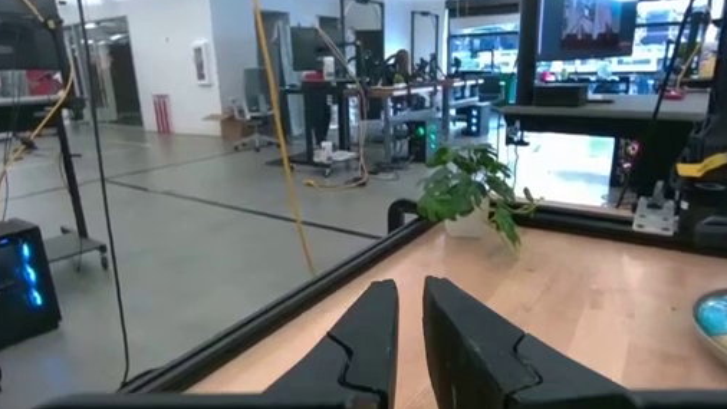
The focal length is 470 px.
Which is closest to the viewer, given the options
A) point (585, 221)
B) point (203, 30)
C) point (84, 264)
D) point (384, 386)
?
point (384, 386)

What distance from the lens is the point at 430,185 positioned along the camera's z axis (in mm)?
670

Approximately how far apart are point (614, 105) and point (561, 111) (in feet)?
0.511

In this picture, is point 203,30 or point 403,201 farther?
point 203,30

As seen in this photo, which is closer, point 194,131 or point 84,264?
point 84,264

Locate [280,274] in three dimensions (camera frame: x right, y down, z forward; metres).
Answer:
(-0.442, 0.377, 2.492)

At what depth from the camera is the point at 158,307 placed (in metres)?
2.185

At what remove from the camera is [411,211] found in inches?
30.05

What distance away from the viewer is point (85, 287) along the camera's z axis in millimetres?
2426

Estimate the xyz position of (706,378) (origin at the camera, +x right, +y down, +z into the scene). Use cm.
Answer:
(28.2, 14.3, 37.7)

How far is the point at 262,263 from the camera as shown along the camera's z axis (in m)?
2.643

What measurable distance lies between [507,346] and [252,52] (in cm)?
620.4

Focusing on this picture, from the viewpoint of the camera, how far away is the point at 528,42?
111.9 cm

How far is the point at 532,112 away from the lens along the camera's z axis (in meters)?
1.223

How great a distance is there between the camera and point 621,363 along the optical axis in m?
0.399

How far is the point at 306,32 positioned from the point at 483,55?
5.926 ft

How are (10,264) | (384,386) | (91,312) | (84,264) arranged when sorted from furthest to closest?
1. (84,264)
2. (91,312)
3. (10,264)
4. (384,386)

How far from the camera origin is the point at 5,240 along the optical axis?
6.359ft

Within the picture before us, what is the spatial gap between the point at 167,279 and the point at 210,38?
12.768 feet

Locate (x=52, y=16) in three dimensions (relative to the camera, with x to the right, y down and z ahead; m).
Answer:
(-1.642, -0.994, 2.439)

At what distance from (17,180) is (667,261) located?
5239 mm

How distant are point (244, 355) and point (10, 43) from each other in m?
2.552

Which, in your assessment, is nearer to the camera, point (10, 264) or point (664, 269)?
point (664, 269)
